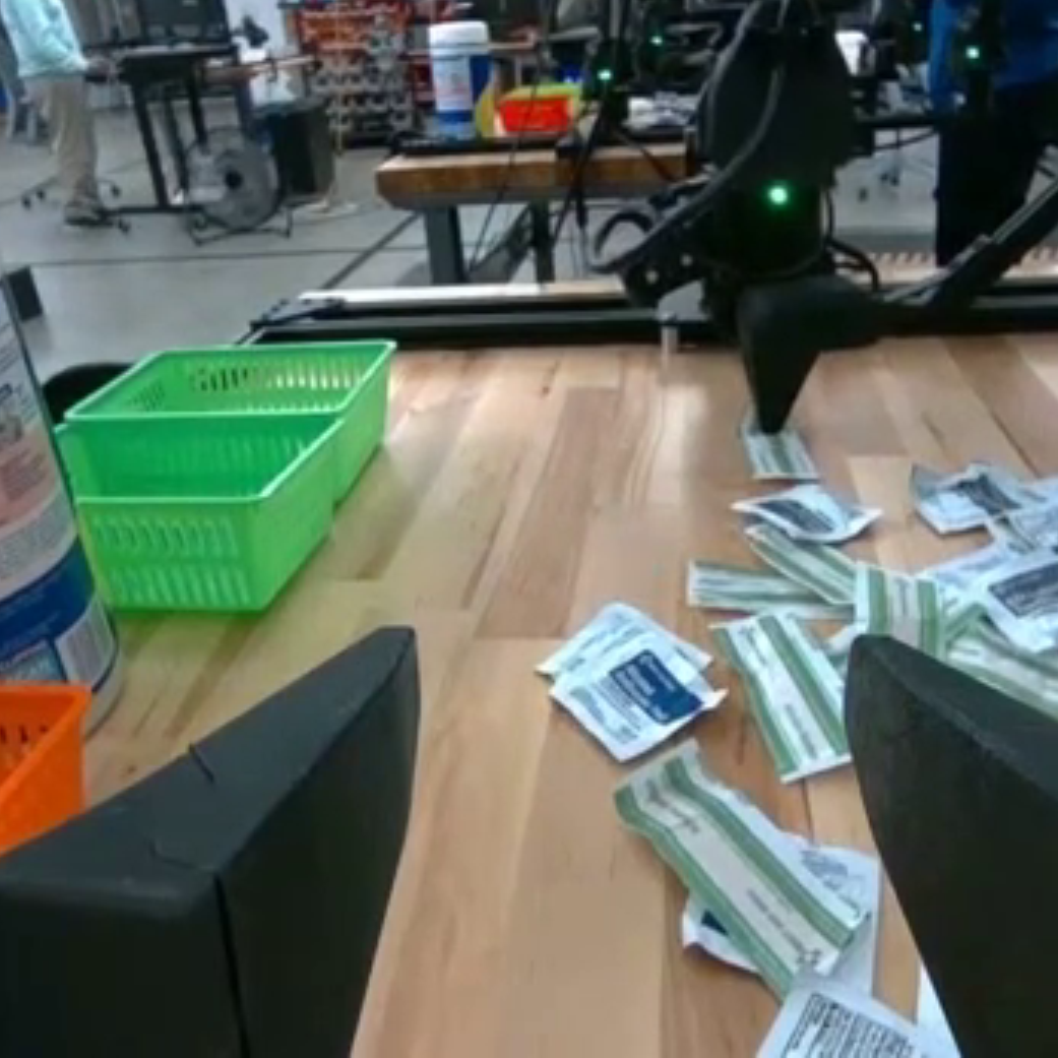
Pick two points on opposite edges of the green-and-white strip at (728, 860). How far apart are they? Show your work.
Physical span ~ 8.5 cm
Opposite edges: (640, 772), (832, 964)
Span in the image = sqrt((832 - 640)**2 + (964 - 772)**2) = 272 px
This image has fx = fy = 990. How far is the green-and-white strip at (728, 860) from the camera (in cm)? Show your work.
Depth = focal length * physical span / span in the image = 990 * 8.5 / 272 = 30.9 cm
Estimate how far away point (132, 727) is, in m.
0.38
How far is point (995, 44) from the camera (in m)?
1.75
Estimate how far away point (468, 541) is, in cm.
48.9
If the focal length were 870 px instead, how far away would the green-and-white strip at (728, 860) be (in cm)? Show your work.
Depth = focal length * physical span / span in the image = 870 * 8.5 / 272 = 27.2 cm
